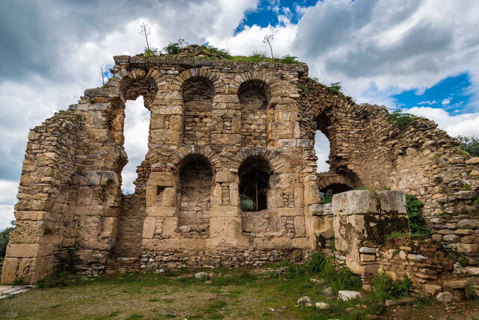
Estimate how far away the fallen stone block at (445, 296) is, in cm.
409.8
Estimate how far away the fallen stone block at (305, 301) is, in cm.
514.8
